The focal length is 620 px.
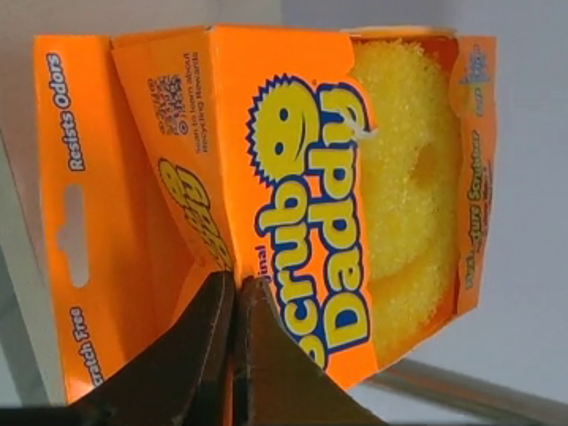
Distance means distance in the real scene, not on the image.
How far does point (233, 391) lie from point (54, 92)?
9.0 centimetres

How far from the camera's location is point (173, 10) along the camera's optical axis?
248mm

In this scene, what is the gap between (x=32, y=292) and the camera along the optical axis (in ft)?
0.686

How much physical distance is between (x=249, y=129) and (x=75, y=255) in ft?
0.178

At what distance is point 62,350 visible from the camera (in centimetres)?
15.4

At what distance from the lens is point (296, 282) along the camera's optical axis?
155mm

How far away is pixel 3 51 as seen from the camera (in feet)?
0.576

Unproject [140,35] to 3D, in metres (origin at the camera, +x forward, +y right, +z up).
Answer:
(0.139, -0.033, 0.041)

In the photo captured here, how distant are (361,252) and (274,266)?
3.6 cm

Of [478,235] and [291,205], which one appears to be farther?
[478,235]

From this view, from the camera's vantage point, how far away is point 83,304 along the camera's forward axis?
0.500 feet

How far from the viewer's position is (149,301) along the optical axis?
160 mm

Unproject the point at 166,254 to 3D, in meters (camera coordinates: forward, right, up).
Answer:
(0.162, -0.031, -0.011)

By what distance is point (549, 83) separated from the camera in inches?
14.22

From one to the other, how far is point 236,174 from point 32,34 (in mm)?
95

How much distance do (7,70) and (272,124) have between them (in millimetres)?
91

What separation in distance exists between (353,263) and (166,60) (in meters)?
0.076

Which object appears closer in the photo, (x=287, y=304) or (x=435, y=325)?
(x=287, y=304)

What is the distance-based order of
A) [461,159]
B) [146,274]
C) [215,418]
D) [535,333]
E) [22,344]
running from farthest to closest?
[535,333], [22,344], [461,159], [146,274], [215,418]

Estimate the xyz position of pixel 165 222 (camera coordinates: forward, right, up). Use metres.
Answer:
(0.160, -0.031, -0.002)

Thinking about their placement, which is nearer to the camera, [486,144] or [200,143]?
[200,143]

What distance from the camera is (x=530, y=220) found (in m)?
0.409

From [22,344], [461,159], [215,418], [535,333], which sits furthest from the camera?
[535,333]
